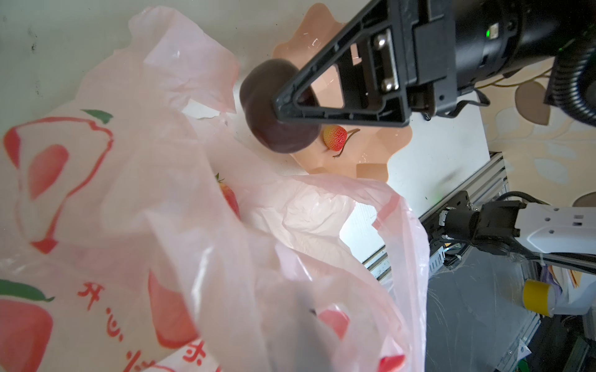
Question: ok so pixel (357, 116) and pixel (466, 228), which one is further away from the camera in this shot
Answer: pixel (466, 228)

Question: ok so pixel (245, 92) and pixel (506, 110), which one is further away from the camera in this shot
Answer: pixel (506, 110)

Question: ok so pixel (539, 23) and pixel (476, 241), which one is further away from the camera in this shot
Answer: pixel (476, 241)

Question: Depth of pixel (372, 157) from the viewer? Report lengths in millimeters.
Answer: 361 mm

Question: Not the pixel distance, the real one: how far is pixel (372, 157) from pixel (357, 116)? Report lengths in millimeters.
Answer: 238 mm

